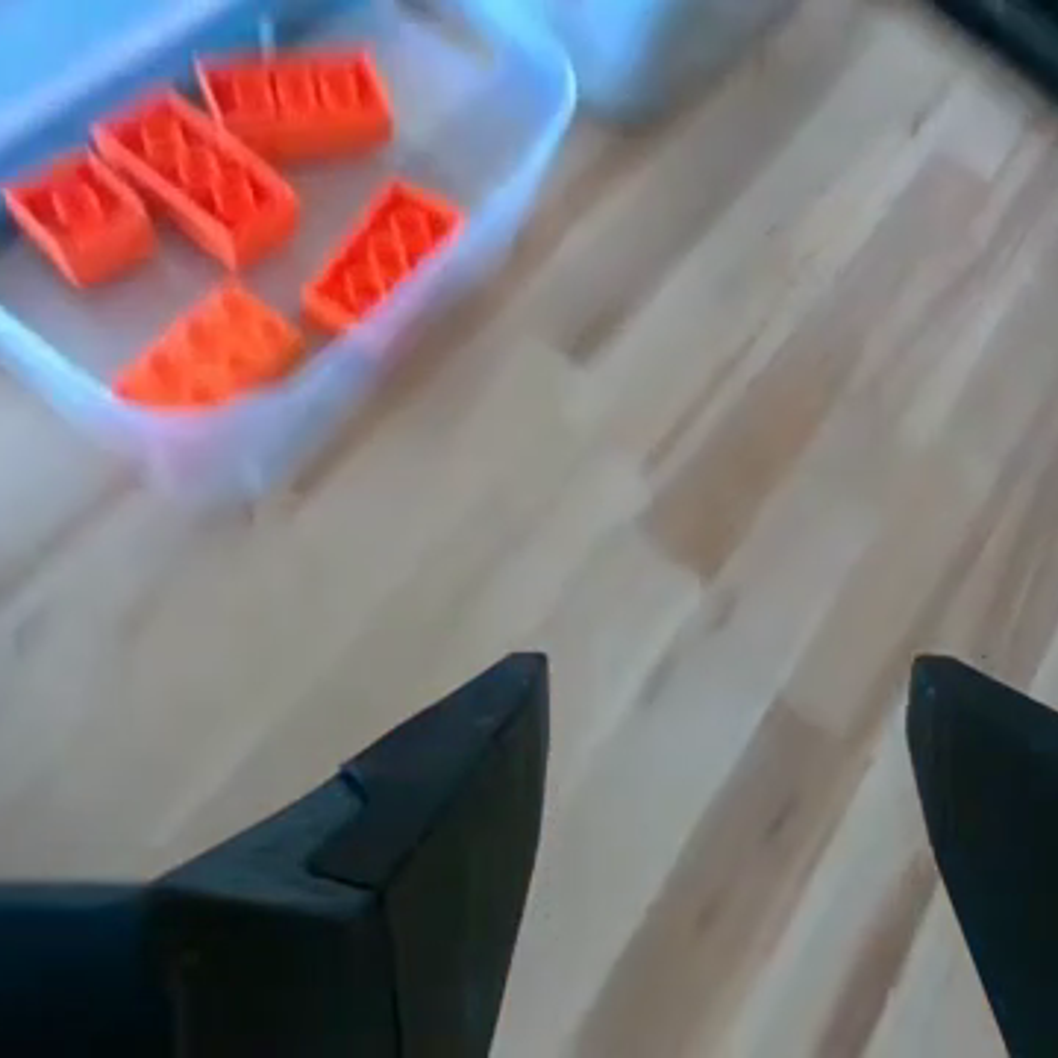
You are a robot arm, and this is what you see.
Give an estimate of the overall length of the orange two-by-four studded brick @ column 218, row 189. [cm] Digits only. 6.9
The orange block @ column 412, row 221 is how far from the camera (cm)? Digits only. 35.5
